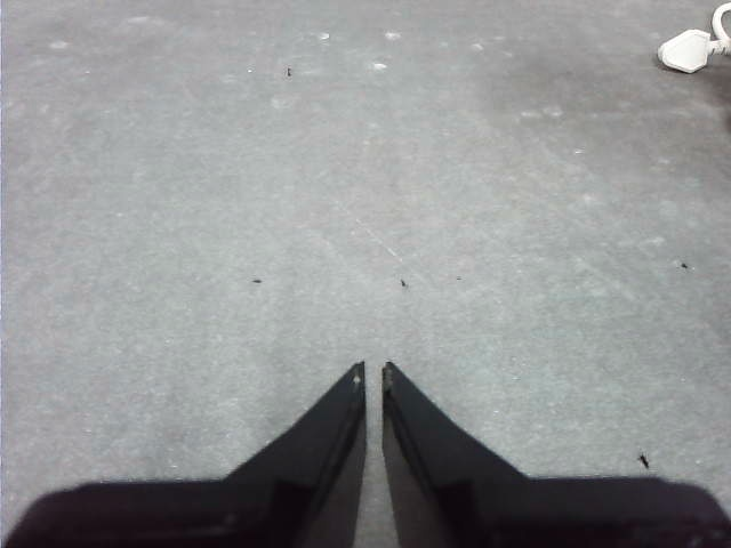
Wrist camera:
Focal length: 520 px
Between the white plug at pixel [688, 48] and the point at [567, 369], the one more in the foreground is the point at [567, 369].
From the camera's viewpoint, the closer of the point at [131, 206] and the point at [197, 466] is the point at [197, 466].
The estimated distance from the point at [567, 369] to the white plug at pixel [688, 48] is 36 cm.
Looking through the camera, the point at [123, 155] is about 33 cm away.
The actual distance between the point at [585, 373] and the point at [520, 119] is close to 22 cm.
